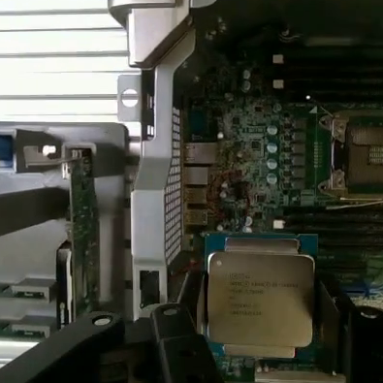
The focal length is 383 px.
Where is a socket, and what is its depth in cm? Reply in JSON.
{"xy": [377, 155], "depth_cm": 32.2}
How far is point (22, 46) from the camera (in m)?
0.36
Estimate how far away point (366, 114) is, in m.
0.32
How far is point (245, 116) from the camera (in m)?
0.33
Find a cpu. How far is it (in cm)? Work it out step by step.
Location: (261, 299)
Opposite edges: (255, 347), (260, 236)
Size in pixels = sqrt((260 - 255)**2 + (347 - 236)**2) = 111 px
Physical size ~ 4.1 cm
Distance = focal length * physical size / size in pixels = 383 * 4.1 / 111 = 14.1 cm
